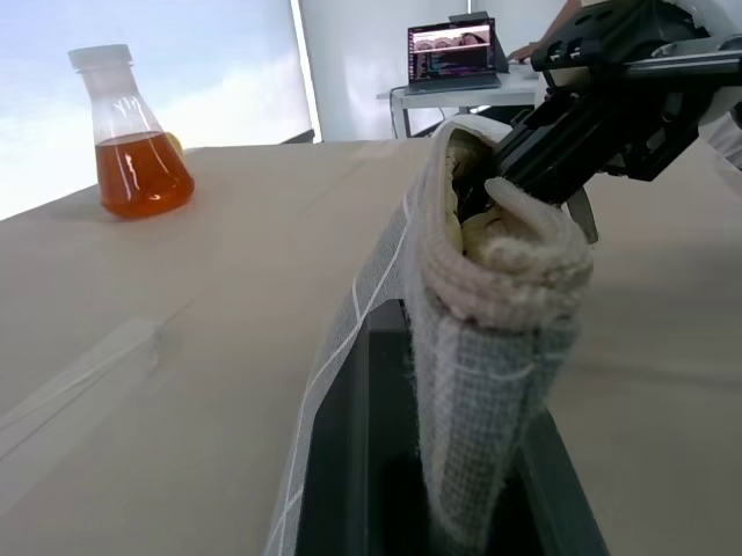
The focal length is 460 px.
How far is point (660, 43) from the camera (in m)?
0.134
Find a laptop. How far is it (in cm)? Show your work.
Position in the image: (452, 57)
Endpoints: (408, 59), (495, 52)
Size in the image = √((495 - 408)² + (59 - 52)²) = 87 px
True size ≈ 25.1 cm
Depth = focal length × true size / size in the image = 460 × 25.1 / 87 = 132.7 cm
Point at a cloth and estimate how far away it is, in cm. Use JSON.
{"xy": [490, 387], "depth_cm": 5.7}
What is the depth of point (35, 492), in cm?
19.3
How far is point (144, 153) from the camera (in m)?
0.482
